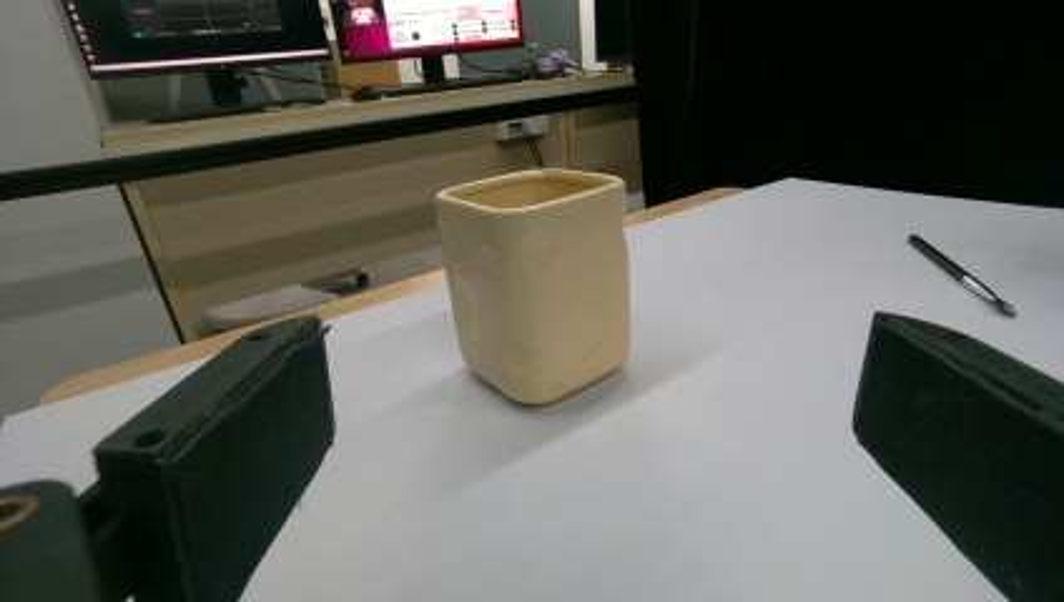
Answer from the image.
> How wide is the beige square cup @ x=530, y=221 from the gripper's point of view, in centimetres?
That'd be about 9.5 centimetres.
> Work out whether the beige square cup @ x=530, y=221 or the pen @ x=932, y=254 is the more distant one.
The pen.
